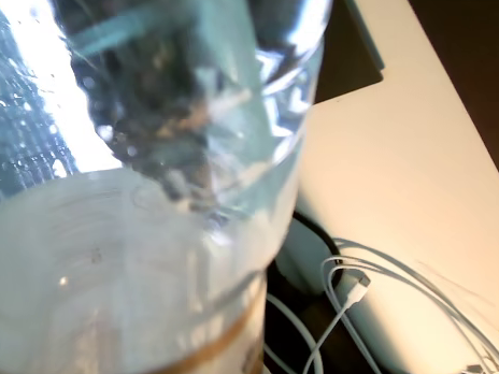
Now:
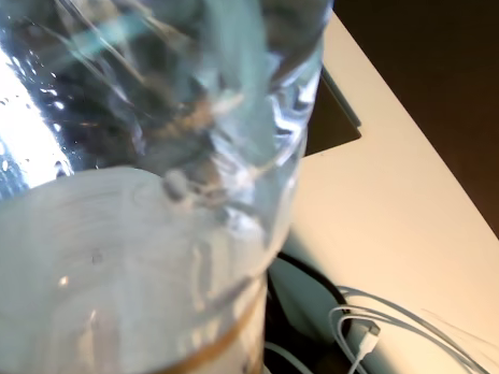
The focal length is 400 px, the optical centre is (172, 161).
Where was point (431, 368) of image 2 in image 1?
[417, 320]
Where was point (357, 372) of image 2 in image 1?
[341, 321]
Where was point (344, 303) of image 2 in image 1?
[338, 254]
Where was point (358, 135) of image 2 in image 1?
[379, 78]
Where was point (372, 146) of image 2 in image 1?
[391, 90]
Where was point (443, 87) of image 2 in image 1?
[476, 23]
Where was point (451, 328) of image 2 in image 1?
[443, 280]
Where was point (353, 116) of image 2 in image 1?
[375, 57]
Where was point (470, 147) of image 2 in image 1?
[494, 91]
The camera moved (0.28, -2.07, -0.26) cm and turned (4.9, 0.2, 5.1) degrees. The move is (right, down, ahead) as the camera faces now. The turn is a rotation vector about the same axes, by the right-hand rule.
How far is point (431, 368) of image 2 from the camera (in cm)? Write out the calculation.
Match in image 1: (417, 320)
Lens distortion: too large to triangulate
Depth ≈ 26.0 cm
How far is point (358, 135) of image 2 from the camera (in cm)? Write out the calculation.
Match in image 1: (379, 78)
Lens distortion: small
Without the rotation = (379, 78) rotated by (-4.9, -0.2, -5.1) degrees = (367, 96)
Shift in y = 96 - 135 = -39 px
Pixels from centre = 96 - 161 = -65 px
Depth = (focal length · move down - pixels from centre · move ahead) / shift = (400 · (-2.07) - (-65) · (-0.26)) / (-39) = (-828 - 16.9) / (-39) = -844.9 / (-39) = 21.7 cm
